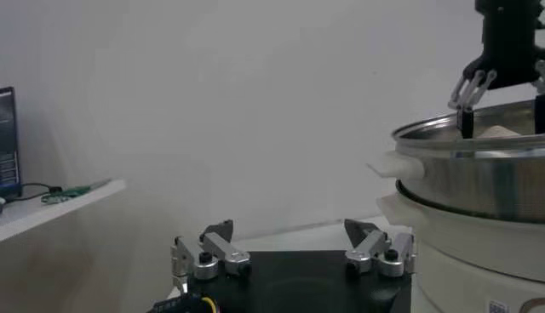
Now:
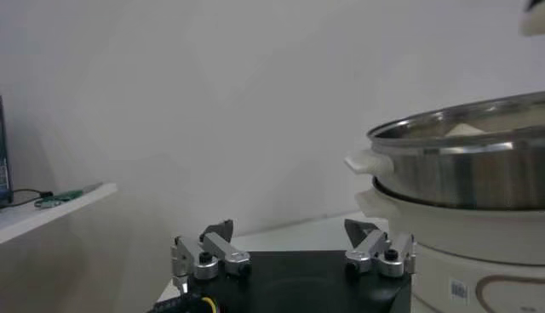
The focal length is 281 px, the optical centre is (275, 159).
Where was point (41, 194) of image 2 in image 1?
[50, 189]
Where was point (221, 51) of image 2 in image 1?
[236, 47]
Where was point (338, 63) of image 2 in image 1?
[357, 62]
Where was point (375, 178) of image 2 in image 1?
[399, 182]
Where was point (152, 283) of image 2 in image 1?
[158, 284]
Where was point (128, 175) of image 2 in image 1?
[136, 172]
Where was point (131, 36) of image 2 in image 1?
[144, 30]
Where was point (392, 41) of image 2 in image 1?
[414, 39]
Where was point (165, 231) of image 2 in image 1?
[172, 231]
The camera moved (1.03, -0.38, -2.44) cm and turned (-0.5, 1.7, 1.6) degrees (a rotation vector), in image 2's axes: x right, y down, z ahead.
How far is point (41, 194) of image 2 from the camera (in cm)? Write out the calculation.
In image 1: (50, 189)
Lens distortion: small
With the camera's turn undone = (50, 189) rotated by (0.5, -1.7, -1.6) degrees = (37, 194)
Shift in x = 37 - 41 = -4 px, too small to triangulate
Estimated depth ≈ 64.2 cm
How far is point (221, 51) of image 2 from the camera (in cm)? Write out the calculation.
In image 1: (236, 47)
Lens distortion: small
With the camera's turn undone = (236, 47) rotated by (0.5, -1.7, -1.6) degrees = (224, 45)
Shift in y = 45 - 51 = -6 px, too small to triangulate
Estimated depth ≈ 64.0 cm
